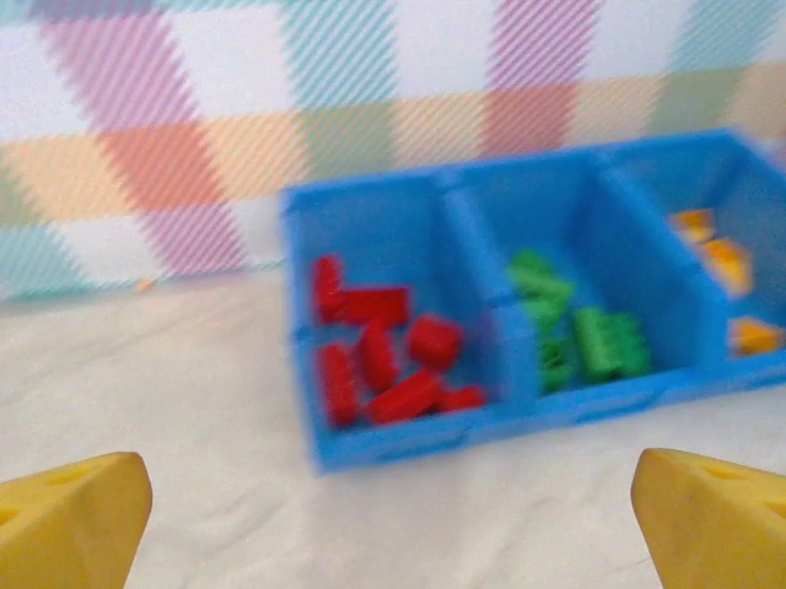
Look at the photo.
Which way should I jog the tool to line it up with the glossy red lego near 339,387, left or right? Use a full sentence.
To reach the glossy red lego near 339,387, the hand has to go left.
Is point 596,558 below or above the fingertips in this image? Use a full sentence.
In the image, point 596,558 is below the fingertips.
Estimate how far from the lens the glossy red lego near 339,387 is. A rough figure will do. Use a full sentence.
The distance between the lens and the glossy red lego near 339,387 is 0.39 metres.
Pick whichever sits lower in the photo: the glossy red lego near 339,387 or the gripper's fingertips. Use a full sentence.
In the photo, the gripper's fingertips appear lower than the glossy red lego near 339,387.
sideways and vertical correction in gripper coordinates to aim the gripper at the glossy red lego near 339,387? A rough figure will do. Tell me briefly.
Go 0.04 metres to the left and 0.16 metres down.
